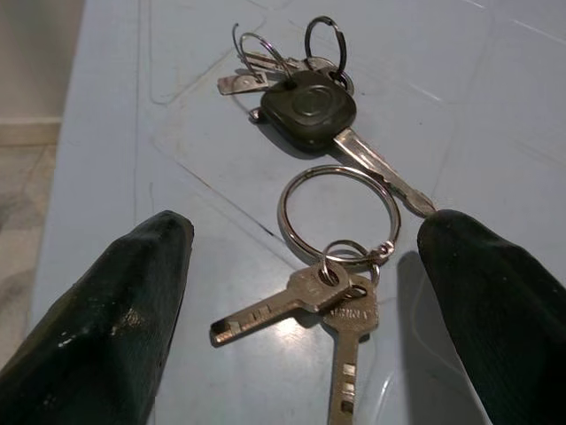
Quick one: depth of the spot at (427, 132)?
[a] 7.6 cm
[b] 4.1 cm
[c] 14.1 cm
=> [c] 14.1 cm
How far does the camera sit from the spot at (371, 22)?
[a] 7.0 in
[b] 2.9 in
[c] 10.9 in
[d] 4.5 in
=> [a] 7.0 in
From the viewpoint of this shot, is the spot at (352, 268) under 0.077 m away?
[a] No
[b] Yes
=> [a] No
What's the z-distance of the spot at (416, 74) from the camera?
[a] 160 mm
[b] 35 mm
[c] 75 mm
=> [a] 160 mm
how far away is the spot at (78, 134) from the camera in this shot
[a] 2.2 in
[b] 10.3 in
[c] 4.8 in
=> [c] 4.8 in
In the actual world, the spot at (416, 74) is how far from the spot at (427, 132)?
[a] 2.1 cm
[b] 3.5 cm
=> [b] 3.5 cm
